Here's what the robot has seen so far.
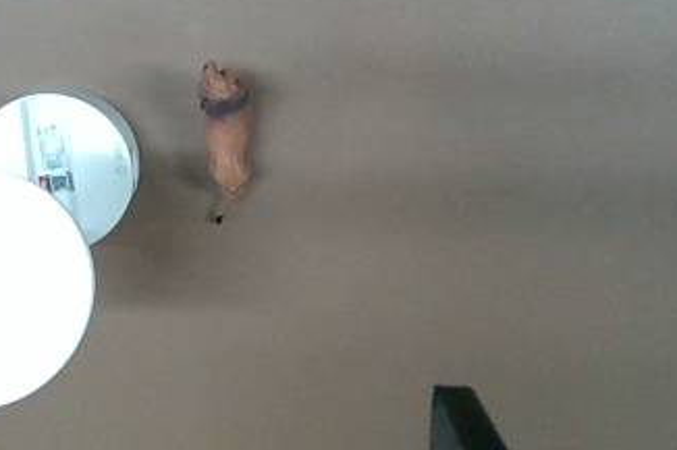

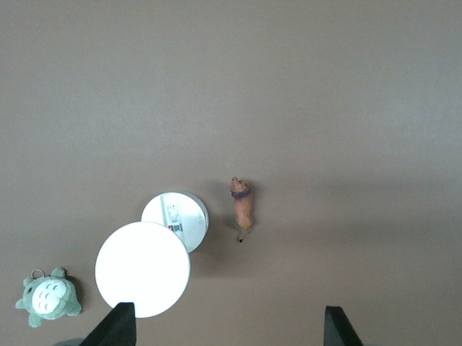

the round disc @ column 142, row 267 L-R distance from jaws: 12.5cm to the left
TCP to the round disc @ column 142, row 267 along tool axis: 23.3cm
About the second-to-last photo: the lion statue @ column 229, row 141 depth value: 54.9cm
